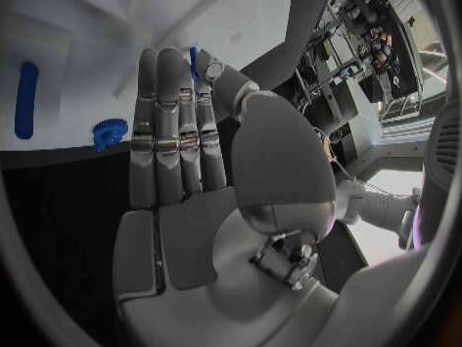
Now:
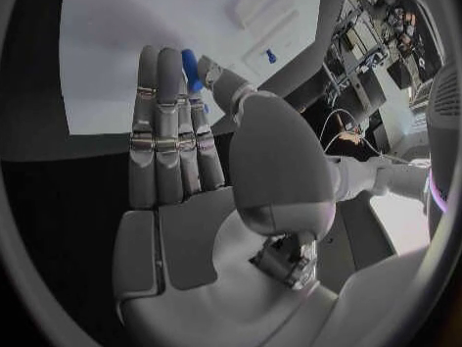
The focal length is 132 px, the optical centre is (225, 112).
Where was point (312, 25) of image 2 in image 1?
[281, 15]
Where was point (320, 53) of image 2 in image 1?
[292, 59]
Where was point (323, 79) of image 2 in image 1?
[295, 86]
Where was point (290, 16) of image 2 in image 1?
out of view
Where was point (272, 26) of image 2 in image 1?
[197, 1]
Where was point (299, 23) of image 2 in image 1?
[255, 3]
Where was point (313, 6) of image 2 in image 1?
out of view
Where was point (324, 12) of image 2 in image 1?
out of view
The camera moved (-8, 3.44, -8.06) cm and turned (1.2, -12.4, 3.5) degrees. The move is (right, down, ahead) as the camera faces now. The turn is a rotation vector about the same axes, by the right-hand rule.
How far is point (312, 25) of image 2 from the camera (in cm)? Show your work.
Same point in image 1: (281, 15)
Lens distortion: too large to triangulate
Estimated depth ≈ 22.3 cm
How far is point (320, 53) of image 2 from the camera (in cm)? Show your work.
Same point in image 1: (292, 59)
Lens distortion: too large to triangulate
Estimated depth ≈ 39.2 cm
